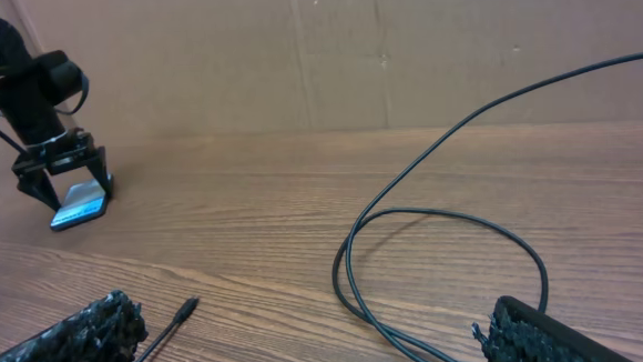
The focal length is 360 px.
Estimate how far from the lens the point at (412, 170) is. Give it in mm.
495
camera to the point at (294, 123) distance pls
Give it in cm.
70.5
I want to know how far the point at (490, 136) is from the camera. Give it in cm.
54.0
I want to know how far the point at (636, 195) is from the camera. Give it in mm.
367
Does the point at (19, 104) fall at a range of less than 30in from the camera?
yes
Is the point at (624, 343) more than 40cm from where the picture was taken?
no
